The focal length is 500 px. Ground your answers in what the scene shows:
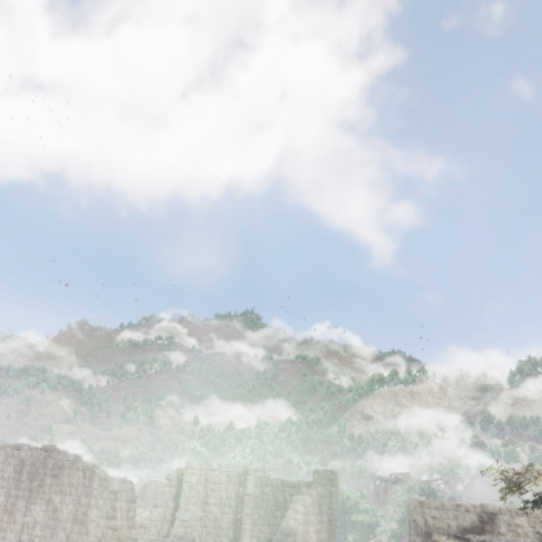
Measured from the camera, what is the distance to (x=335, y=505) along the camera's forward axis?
3026cm

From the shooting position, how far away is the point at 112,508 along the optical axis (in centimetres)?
2496

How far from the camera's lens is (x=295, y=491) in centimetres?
3116

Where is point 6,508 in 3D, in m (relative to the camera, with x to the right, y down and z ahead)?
(-16.30, 15.03, 27.29)

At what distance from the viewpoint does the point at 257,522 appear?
3112 centimetres

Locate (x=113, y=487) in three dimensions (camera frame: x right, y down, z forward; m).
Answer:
(-8.78, 12.31, 25.40)

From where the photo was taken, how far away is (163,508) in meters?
33.6

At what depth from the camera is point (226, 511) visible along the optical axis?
32087 mm

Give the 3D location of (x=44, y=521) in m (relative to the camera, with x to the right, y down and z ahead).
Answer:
(-13.14, 14.80, 25.80)

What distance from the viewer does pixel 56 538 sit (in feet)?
83.1

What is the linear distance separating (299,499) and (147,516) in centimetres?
3493

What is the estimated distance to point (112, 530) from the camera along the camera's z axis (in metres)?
24.4

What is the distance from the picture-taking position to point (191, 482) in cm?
3254

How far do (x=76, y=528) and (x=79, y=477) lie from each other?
8.86ft

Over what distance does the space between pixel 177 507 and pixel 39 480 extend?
1057 cm

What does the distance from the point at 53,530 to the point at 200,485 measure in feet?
34.7
